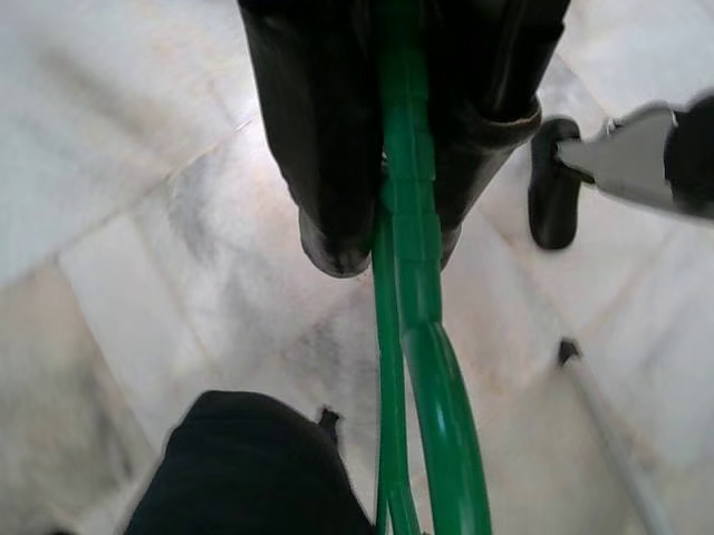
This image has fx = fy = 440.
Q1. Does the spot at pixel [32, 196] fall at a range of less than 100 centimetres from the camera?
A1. yes

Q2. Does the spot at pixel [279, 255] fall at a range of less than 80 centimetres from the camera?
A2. yes

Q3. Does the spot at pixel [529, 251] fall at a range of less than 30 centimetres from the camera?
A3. no

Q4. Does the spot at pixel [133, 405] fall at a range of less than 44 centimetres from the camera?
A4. no

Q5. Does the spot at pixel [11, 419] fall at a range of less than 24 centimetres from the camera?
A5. no

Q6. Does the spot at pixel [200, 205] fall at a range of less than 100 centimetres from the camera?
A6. yes

